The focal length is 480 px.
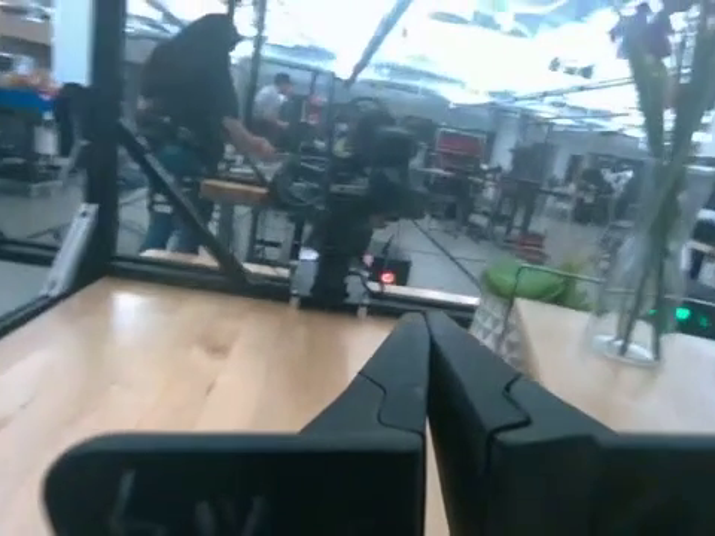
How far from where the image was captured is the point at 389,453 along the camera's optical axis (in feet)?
0.111

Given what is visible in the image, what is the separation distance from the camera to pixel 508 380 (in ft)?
0.243

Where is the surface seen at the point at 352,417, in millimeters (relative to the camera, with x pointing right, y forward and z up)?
(-1, 63, -20)

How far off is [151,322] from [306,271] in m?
0.241

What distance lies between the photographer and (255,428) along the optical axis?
439mm

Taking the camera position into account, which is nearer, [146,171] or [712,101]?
[712,101]

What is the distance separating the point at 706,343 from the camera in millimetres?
430

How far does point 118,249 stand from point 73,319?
0.669 feet

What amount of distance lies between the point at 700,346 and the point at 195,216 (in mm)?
646

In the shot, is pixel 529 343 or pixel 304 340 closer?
pixel 529 343

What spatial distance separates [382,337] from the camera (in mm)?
692

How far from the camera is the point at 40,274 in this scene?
2.288ft

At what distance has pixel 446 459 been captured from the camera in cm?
7.8

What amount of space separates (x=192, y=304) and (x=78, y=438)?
31.4cm

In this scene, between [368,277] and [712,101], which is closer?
[712,101]

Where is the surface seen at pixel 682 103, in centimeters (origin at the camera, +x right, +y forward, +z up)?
(23.3, 33.4, 11.8)

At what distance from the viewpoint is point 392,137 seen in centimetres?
61.3

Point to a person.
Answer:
(210,103)
